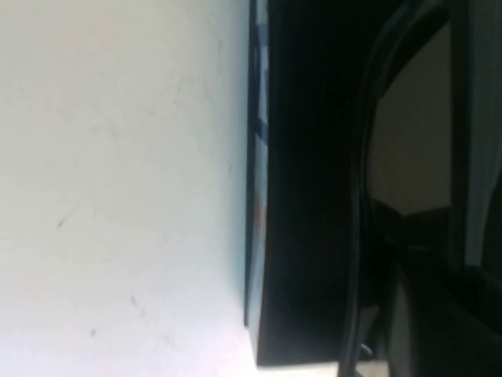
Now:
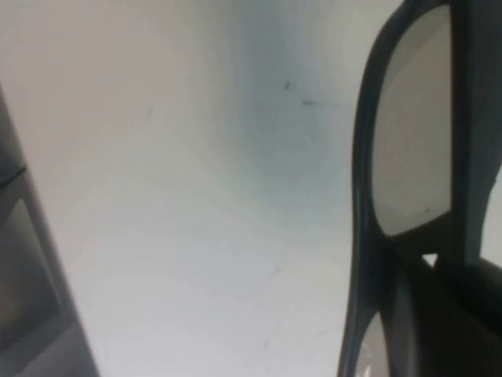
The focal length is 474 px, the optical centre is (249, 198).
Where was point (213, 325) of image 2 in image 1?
out of view
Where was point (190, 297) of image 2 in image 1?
out of view
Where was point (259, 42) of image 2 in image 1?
out of view
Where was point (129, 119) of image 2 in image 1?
out of view
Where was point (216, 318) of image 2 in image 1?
out of view
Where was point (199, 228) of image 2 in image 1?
out of view
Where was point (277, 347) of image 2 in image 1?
out of view
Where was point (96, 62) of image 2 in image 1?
out of view
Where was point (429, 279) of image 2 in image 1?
on the gripper
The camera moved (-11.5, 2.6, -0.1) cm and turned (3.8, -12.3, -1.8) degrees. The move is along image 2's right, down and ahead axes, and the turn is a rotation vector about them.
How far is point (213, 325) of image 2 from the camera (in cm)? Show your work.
Same point in image 1: out of view, so can't triangulate
Estimated depth ≈ 24.3 cm
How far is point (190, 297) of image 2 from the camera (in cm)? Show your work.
Same point in image 1: out of view, so can't triangulate
Estimated depth ≈ 24.3 cm
